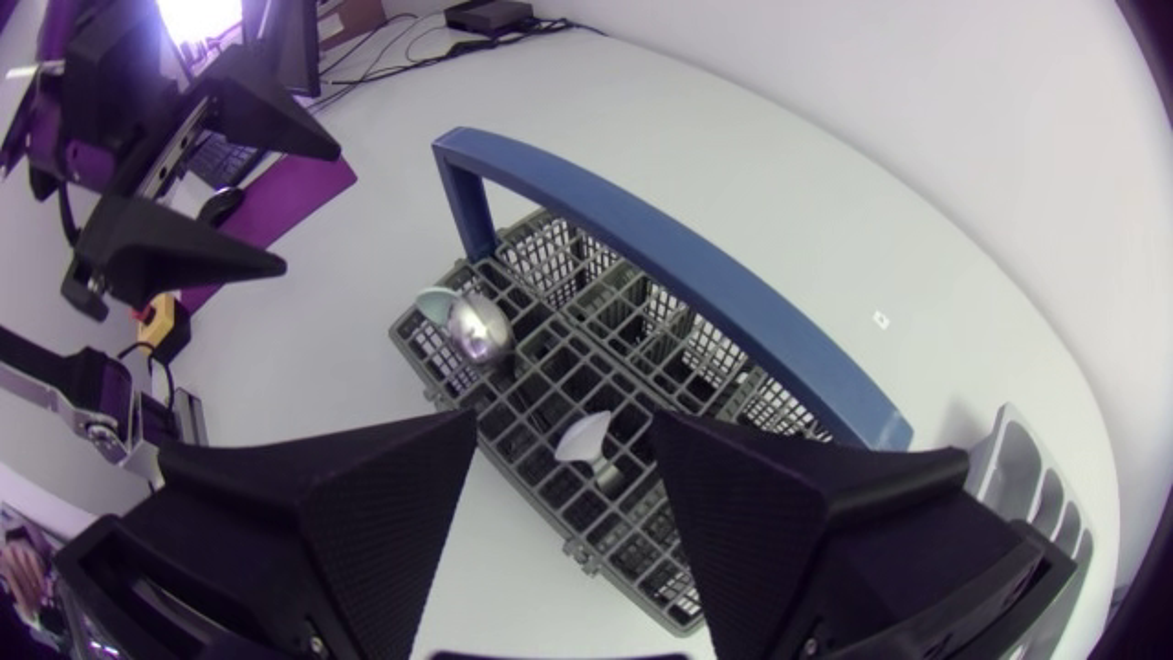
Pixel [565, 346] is 12.2 centimeters above the table.
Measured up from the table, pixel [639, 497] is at 11.5 centimeters.
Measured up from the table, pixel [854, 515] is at 24.7 centimeters.
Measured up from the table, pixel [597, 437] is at 12.5 centimeters.
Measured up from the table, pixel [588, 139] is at 0.0 centimeters.
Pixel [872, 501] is 24.8 centimeters above the table.
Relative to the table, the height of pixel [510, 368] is 11.7 centimeters.
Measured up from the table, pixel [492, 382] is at 11.8 centimeters.
